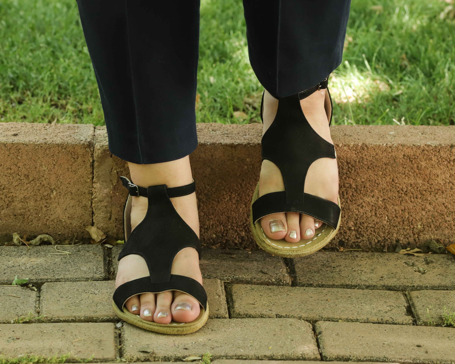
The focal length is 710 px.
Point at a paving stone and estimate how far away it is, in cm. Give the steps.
Position in the image: (226, 340)
Endpoints: (124, 344), (314, 337)
Size in pixels = sqrt((314 - 124)^2 + (344 - 337)^2) = 190 px
True size ≈ 19.0 cm
Depth = focal length * true size / size in pixels = 710 * 19.0 / 190 = 71.0 cm
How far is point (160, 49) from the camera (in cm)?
70.2
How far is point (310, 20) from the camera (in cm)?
71.0
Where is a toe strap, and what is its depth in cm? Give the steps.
Position in the image: (159, 288)
Endpoints: (113, 292), (203, 288)
Size in pixels = sqrt((203 - 113)^2 + (292 - 288)^2) = 90 px
True size ≈ 9.3 cm
Depth = focal length * true size / size in pixels = 710 * 9.3 / 90 = 73.4 cm
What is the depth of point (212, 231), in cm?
91.8
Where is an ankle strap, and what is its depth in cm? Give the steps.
Position in the image: (169, 190)
Endpoints: (122, 184), (194, 190)
Size in pixels = sqrt((194 - 122)^2 + (190 - 184)^2) = 72 px
True size ≈ 8.1 cm
Depth = focal length * true size / size in pixels = 710 * 8.1 / 72 = 79.9 cm
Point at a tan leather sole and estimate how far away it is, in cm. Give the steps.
Position in the image: (163, 327)
Endpoints: (116, 314), (203, 325)
Size in pixels = sqrt((203 - 116)^2 + (325 - 314)^2) = 88 px
True size ≈ 8.9 cm
Depth = focal length * true size / size in pixels = 710 * 8.9 / 88 = 71.8 cm
